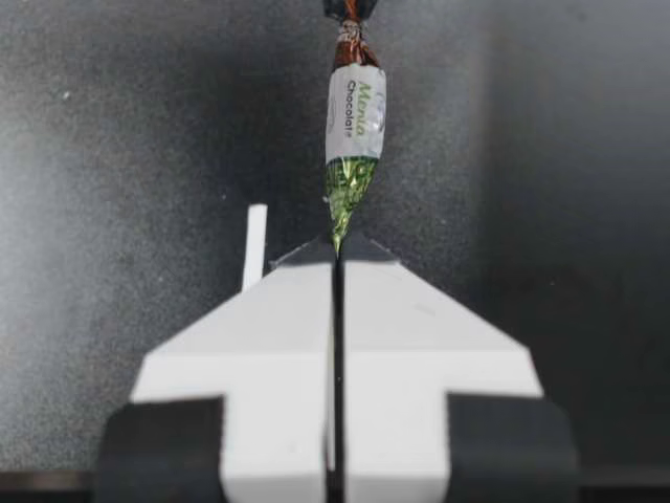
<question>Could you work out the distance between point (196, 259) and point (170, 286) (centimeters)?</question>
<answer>That's roughly 1.9 centimeters.</answer>
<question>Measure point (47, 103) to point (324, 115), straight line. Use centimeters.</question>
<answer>approx 14.4 centimeters</answer>
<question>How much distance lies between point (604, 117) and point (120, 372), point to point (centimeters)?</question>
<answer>Somewhere around 30.2 centimeters.</answer>
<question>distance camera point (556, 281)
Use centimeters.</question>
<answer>The camera is 36.6 centimeters from point (556, 281).</answer>
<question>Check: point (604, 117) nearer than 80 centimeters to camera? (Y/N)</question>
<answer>Y</answer>
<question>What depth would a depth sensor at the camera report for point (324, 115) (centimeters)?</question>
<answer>Close to 36.2 centimeters.</answer>
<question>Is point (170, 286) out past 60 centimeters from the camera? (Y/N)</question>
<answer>N</answer>
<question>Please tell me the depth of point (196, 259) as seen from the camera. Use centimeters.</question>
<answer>Estimated at 34.1 centimeters.</answer>
